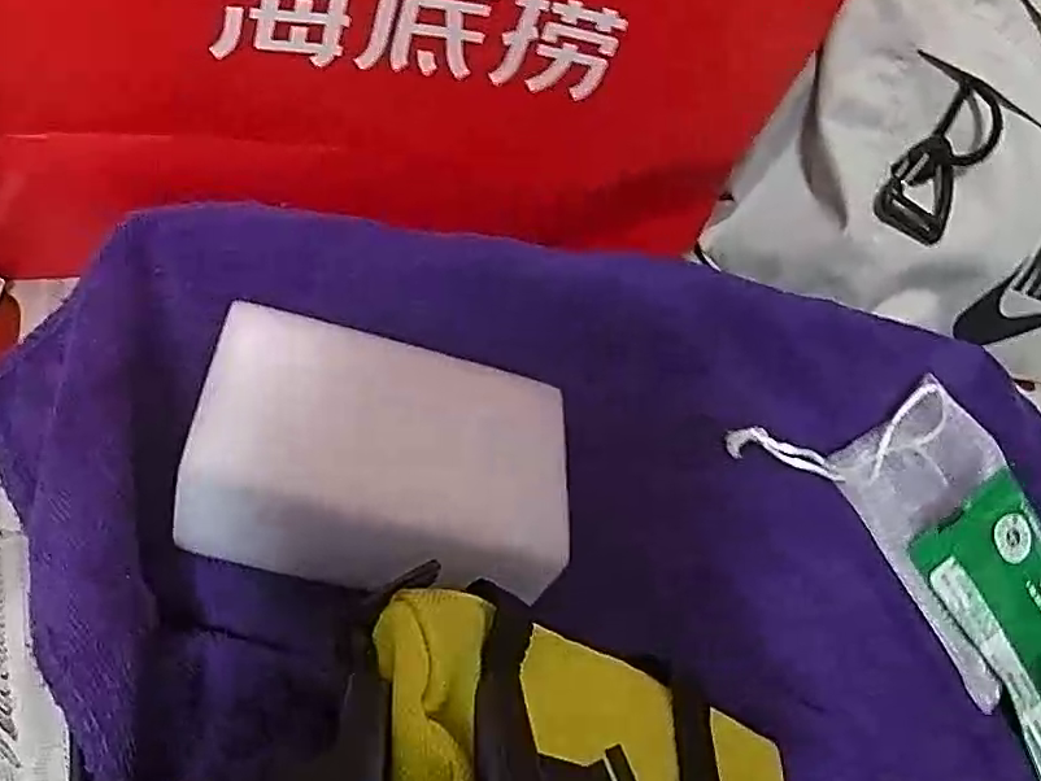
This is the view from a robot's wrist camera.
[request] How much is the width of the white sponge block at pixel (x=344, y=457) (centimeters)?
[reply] 5.5 cm
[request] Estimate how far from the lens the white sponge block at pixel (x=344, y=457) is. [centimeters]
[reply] 15.9 cm
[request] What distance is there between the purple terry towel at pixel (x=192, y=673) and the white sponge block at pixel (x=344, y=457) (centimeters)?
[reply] 5.3 cm
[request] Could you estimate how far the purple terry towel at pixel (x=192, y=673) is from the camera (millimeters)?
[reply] 148 mm
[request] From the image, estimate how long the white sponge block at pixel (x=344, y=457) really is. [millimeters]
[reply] 80 mm
